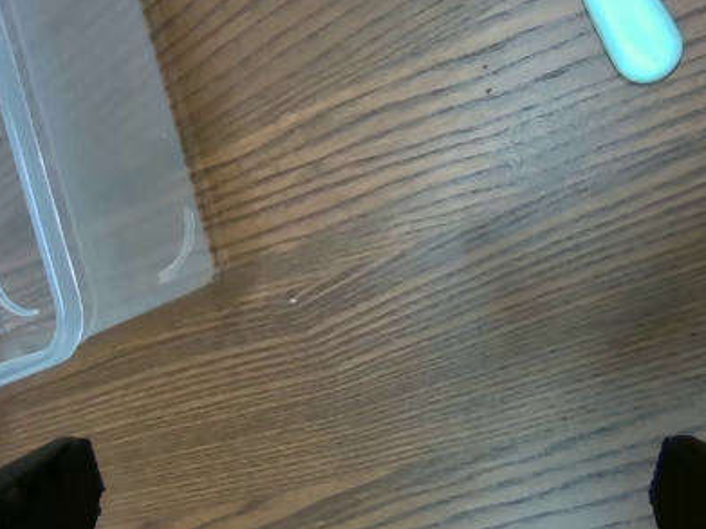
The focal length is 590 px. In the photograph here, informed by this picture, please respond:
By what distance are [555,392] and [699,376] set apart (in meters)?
0.052

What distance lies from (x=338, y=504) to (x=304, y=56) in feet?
0.666

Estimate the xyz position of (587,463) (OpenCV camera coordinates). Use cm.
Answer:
(9.3, 7.8, 23.0)

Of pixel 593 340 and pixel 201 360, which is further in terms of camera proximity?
pixel 201 360

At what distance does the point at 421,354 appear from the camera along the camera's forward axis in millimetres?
249

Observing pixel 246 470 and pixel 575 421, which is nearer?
pixel 575 421

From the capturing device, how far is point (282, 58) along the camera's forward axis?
0.254 meters

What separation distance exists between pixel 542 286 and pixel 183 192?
0.560 feet

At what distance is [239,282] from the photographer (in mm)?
278

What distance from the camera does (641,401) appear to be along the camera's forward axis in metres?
0.219

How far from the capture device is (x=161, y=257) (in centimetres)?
29.2

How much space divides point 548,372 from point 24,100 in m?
0.268

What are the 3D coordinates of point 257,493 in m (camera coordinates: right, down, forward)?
(-0.047, 0.113, 0.292)

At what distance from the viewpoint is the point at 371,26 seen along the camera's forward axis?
237 mm

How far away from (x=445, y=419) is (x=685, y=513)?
0.549 feet

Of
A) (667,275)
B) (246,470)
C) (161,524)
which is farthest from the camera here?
(161,524)

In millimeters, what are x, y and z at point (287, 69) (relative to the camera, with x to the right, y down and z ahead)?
(-28, -85, 253)

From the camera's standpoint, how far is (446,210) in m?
0.236

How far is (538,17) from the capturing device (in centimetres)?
21.3

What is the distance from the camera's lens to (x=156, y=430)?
31.0 cm

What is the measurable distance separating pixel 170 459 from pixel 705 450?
0.279 metres

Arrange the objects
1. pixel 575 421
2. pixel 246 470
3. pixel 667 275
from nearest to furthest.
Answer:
pixel 667 275 → pixel 575 421 → pixel 246 470

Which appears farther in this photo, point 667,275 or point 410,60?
point 410,60
